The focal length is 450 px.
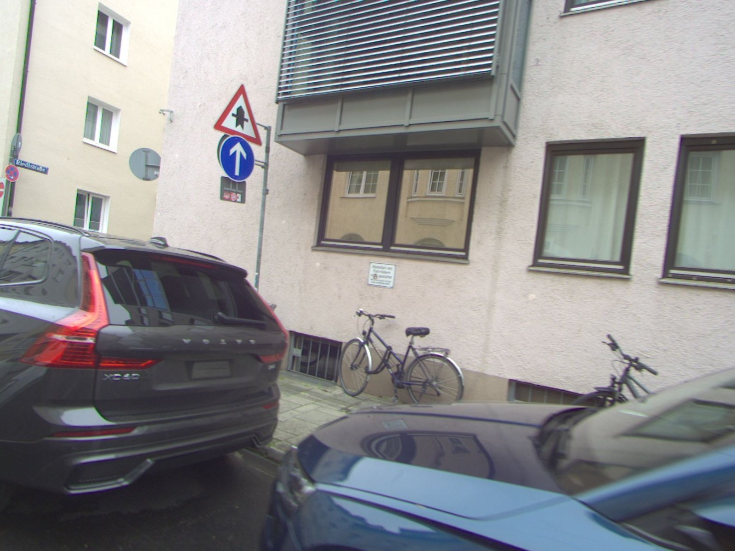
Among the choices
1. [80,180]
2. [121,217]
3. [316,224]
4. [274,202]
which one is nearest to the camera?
[316,224]

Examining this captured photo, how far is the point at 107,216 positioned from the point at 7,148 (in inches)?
130

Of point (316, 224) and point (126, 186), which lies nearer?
point (316, 224)

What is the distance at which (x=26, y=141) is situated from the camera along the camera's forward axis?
41.3ft

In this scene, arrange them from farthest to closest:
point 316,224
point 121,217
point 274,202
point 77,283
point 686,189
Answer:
point 121,217, point 274,202, point 316,224, point 686,189, point 77,283

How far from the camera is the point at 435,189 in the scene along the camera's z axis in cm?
598

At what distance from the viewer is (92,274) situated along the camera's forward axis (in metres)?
2.34

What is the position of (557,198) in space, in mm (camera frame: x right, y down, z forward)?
(2171, -848, 5219)

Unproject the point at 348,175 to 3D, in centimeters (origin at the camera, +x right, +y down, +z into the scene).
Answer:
(-28, -142, 674)

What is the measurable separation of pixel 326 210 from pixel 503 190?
2477mm

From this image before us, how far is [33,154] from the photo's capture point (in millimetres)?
12753

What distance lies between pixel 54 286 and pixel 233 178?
161 inches

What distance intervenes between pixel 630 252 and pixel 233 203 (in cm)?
523

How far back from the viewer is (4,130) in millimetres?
12246

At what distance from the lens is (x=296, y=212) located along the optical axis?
6691mm

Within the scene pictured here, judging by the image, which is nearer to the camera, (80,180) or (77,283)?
(77,283)

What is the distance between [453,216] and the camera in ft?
58.8

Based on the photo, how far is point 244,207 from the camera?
695 cm

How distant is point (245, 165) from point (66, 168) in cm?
1041

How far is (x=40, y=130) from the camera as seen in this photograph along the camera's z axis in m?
12.9

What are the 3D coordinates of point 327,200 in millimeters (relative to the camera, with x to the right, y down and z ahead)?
(-569, -1021, 6482)

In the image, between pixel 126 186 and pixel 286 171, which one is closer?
pixel 286 171

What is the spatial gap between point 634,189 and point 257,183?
5082mm
